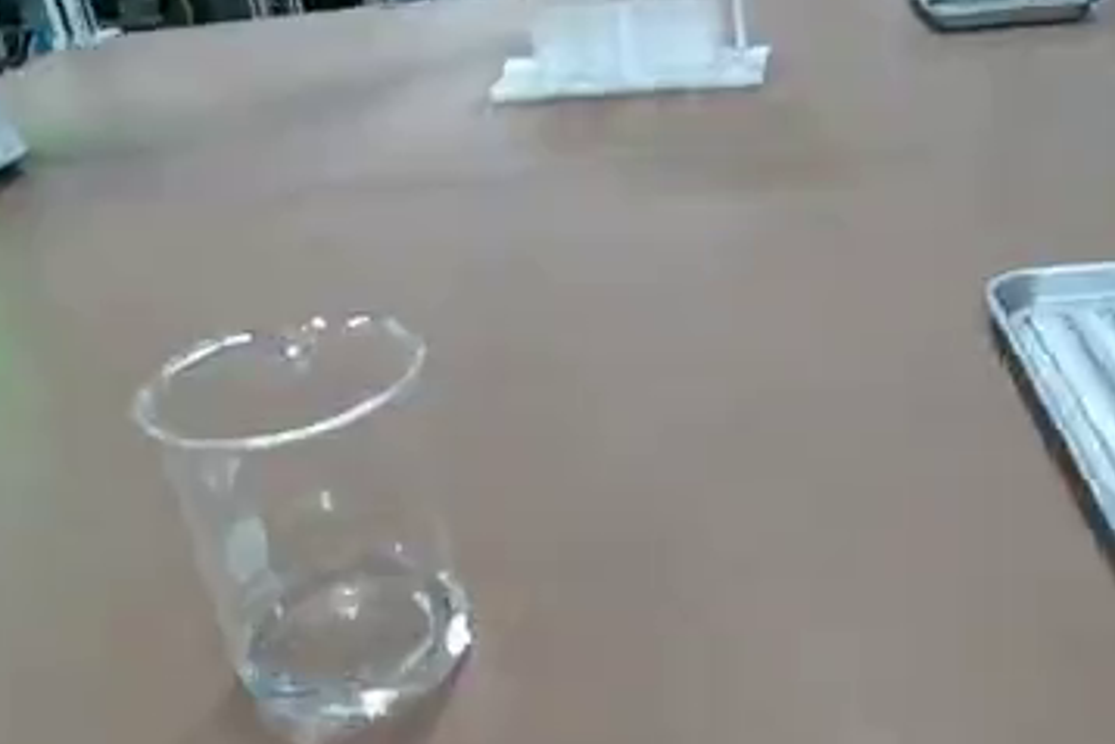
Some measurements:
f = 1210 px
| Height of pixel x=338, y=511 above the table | 3 in |
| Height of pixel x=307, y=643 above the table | 1 in |
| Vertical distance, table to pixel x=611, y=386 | 0 in |
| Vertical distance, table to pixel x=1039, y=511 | 0 in |
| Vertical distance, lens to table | 9 in |
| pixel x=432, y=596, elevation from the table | 1 in |
